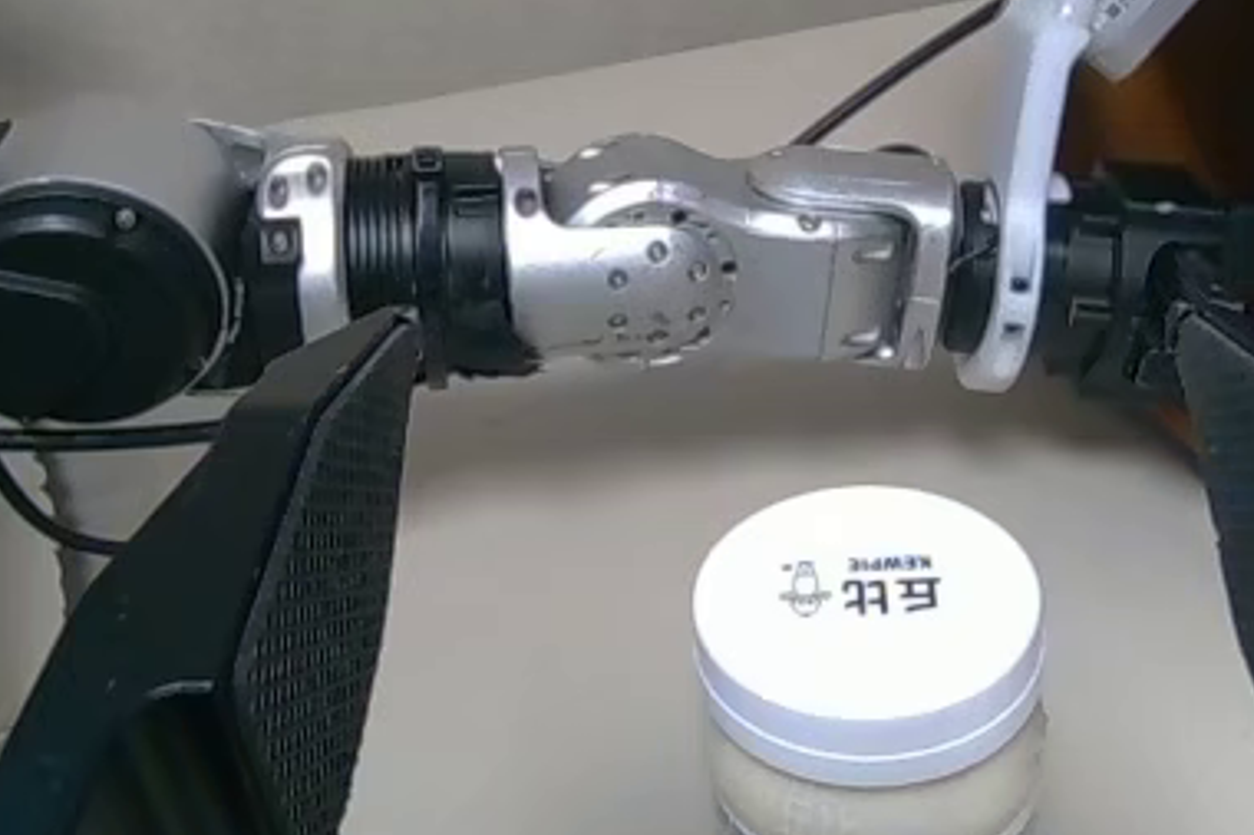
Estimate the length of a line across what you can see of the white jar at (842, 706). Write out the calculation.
Actual size ≈ 5.3 cm
Edge pixels: (711, 706), (1041, 706)
Size in the image = 1041 − 711 = 330 px
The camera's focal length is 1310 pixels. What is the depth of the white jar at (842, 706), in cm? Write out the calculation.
Depth = focal length × actual size / size in the image = 1310 × 5.3 / 330 = 21.0 cm
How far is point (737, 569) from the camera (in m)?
0.228
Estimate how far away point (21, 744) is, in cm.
6.5
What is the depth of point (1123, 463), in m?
0.399
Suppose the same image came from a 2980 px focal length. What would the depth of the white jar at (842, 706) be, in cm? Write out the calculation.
Depth = focal length × actual size / size in the image = 2980 × 5.3 / 330 = 47.9 cm
